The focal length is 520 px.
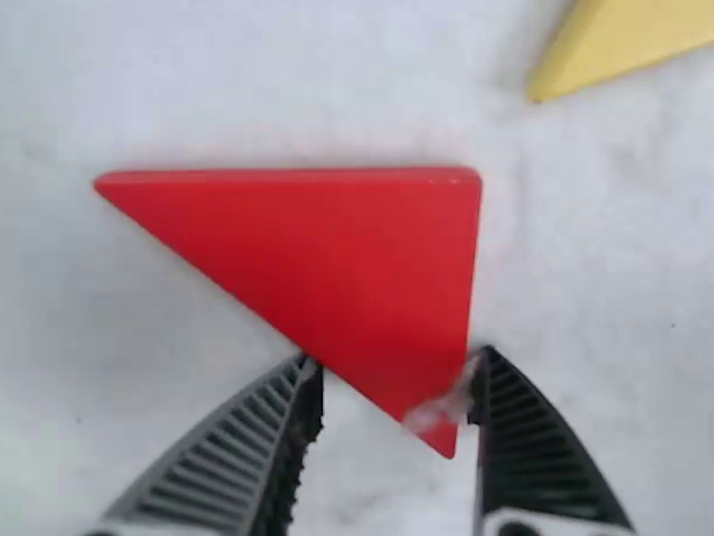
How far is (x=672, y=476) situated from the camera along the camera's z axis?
13.3cm

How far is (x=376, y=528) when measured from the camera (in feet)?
0.463

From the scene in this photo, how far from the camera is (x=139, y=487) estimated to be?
0.083 metres

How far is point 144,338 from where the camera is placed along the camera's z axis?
113 mm

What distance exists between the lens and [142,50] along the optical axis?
0.087m

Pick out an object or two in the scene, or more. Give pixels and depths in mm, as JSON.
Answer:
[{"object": "red triangle", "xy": [333, 255], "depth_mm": 100}]

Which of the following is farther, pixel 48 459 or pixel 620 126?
pixel 48 459

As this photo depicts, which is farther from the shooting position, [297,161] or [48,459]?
[48,459]

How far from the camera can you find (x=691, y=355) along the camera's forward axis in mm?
115

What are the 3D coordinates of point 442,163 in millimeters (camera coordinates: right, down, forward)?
(16, -19, 96)

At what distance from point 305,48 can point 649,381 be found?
0.334 ft

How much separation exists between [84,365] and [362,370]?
62mm

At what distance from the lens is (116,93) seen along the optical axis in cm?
9.0

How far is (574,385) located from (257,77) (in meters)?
0.094

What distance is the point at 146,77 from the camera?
89 millimetres

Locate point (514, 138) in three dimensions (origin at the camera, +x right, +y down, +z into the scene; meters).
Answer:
(0.028, -0.023, 0.094)

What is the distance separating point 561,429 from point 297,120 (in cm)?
7.2
